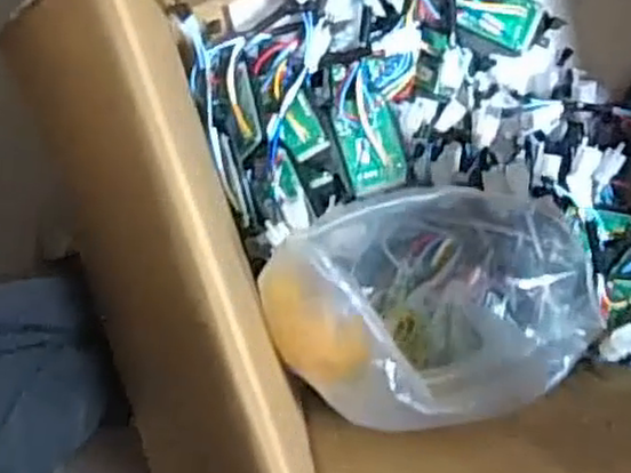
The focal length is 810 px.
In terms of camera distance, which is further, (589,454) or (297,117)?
(297,117)

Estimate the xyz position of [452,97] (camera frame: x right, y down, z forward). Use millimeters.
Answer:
(124, -127, 740)

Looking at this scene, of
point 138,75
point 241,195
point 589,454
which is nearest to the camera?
point 138,75

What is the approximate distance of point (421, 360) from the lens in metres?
0.71

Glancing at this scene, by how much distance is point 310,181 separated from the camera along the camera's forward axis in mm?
694

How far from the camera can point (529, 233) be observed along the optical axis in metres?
0.70

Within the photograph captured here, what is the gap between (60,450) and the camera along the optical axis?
54.4 cm

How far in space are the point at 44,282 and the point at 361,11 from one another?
1.177 feet

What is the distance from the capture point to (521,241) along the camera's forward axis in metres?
0.70

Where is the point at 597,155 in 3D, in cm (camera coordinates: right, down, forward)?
(24.2, -6.9, 70.1)

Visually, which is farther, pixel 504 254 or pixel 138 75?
pixel 504 254

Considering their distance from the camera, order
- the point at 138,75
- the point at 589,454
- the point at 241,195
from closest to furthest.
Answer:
the point at 138,75, the point at 589,454, the point at 241,195

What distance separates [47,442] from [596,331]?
0.41 metres

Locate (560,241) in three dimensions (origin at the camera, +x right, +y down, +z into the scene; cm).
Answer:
(20.8, 0.4, 69.1)

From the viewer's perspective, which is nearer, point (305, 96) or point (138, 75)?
point (138, 75)

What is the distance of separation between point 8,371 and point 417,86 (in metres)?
0.44

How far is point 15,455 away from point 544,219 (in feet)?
1.50

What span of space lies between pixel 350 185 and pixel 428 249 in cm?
8.8

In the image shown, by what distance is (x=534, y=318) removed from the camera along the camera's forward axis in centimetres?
69.1

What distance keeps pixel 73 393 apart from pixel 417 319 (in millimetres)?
296

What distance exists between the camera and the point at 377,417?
62.3 centimetres

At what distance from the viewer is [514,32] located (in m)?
0.73

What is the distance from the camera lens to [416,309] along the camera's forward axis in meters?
0.70
